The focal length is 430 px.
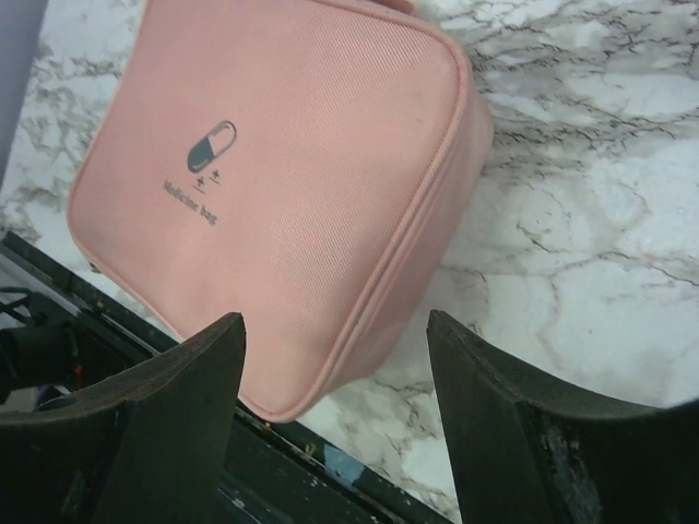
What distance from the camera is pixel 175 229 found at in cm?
26.3

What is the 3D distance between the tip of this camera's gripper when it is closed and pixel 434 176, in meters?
0.088

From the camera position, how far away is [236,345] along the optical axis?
135mm

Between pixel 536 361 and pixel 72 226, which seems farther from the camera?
pixel 72 226

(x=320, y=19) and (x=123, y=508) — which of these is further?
(x=320, y=19)

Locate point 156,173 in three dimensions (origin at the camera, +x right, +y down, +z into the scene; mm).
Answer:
(-125, -58, 273)

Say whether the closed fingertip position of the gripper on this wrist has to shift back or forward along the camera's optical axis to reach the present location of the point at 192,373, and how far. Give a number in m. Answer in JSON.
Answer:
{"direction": "back", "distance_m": 0.050}

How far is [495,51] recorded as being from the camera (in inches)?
11.14

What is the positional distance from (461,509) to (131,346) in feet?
1.356

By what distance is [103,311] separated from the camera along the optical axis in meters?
0.468

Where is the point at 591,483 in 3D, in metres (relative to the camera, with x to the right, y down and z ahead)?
(0.030, 0.027, 0.053)

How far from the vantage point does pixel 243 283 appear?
23.9 centimetres

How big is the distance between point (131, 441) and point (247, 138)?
0.640ft

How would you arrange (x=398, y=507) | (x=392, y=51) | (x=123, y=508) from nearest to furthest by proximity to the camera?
1. (x=123, y=508)
2. (x=392, y=51)
3. (x=398, y=507)

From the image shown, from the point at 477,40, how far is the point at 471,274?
0.520 ft

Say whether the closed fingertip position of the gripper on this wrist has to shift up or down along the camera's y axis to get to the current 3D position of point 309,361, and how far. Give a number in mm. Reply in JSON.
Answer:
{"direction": "down", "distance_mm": 31}

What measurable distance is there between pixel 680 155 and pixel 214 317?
0.915ft

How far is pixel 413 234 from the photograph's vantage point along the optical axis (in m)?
0.203

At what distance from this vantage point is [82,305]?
0.480 meters

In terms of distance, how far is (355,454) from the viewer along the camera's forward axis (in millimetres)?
315

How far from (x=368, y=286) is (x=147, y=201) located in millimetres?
164

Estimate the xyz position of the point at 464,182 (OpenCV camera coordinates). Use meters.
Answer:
(0.065, -0.047, 0.247)

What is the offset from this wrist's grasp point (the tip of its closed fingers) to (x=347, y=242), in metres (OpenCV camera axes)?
(0.004, -0.030, 0.063)

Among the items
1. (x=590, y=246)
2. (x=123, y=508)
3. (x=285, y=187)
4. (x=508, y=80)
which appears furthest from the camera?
(x=508, y=80)

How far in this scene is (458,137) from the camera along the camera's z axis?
0.643 feet

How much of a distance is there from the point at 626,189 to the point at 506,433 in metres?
0.231

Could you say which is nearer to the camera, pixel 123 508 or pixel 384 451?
pixel 123 508
